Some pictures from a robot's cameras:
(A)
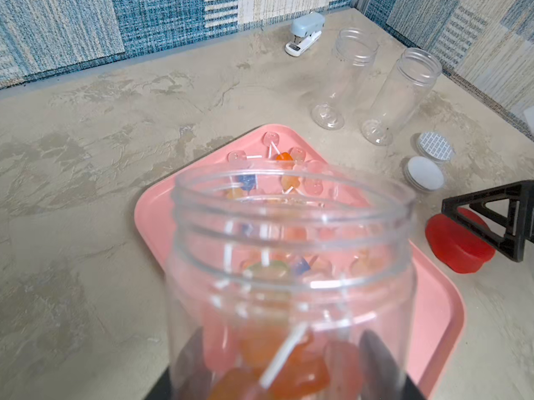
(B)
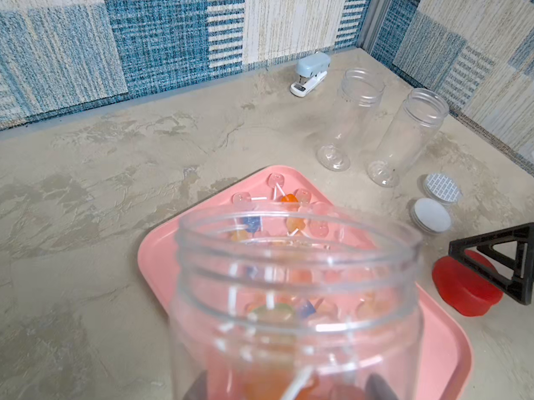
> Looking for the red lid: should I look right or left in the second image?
Right
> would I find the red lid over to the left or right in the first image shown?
Right
